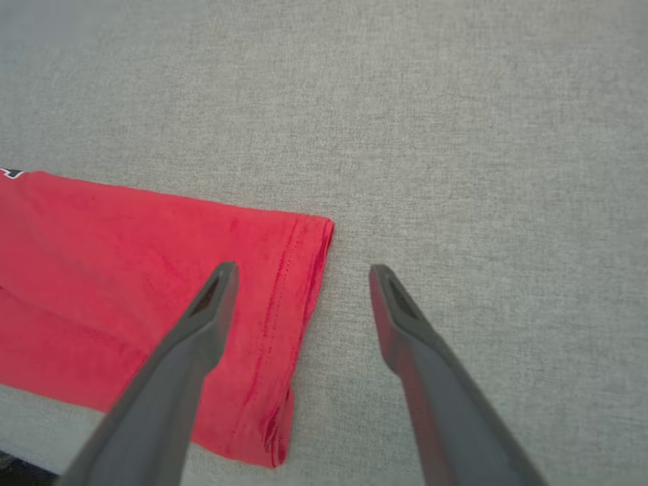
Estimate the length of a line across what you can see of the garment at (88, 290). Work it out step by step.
True size ≈ 13.6 cm
Endpoints: (65, 401), (110, 186)
Size in the image = √((110 − 65)² + (401 − 186)²) = 220 px
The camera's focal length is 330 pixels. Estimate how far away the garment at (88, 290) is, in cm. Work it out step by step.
Depth = focal length × true size ÷ size in the image = 330 × 13.6 ÷ 220 = 20.4 cm
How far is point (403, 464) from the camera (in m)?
0.15
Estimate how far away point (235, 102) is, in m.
0.22
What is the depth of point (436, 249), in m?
0.17
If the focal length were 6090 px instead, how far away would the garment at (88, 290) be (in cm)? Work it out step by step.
Depth = focal length × true size ÷ size in the image = 6090 × 13.6 ÷ 220 = 376.5 cm
